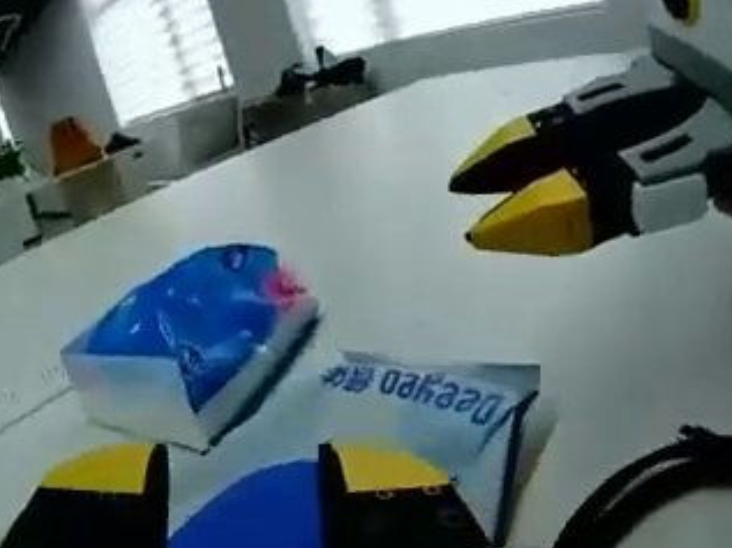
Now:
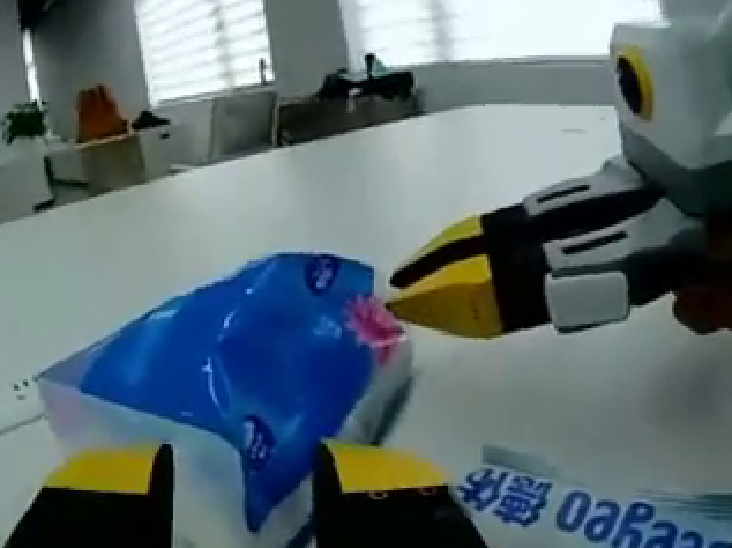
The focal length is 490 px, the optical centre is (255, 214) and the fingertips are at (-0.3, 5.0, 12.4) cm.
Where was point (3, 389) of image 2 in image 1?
[34, 381]
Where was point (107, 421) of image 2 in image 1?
[112, 369]
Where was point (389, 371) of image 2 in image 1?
[292, 317]
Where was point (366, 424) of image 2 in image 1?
[276, 351]
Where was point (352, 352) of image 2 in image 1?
[260, 309]
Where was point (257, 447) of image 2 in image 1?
[192, 364]
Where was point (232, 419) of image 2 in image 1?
[175, 348]
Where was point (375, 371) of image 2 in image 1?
[280, 319]
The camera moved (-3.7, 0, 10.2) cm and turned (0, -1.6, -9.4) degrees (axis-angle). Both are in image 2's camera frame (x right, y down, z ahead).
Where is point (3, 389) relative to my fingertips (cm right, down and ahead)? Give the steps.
In image 1: (34, 381)
Lens distortion: too large to triangulate
Depth by eye ≈ 25.1 cm
Right of the camera ≈ -15.0 cm
Down from the camera ≈ 10.4 cm
From the fingertips = (right, down, depth) - fingertips = (-15.0, 10.4, 25.1) - (-0.3, 5.0, 12.4) = (-14.7, 5.4, 12.7) cm
If I closed now, would that point be between the fingertips? no
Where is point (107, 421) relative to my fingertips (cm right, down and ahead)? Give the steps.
In image 1: (112, 369)
Lens distortion: too large to triangulate
Depth by eye ≈ 15.2 cm
Right of the camera ≈ -5.1 cm
Down from the camera ≈ 7.1 cm
From the fingertips = (right, down, depth) - fingertips = (-5.1, 7.1, 15.2) - (-0.3, 5.0, 12.4) = (-4.8, 2.1, 2.8) cm
If I closed now, would that point be between the fingertips? no
